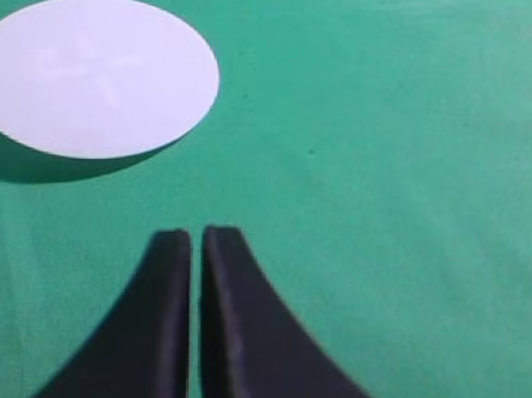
| fingertip-to-round white plate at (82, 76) distance | 23.2cm |
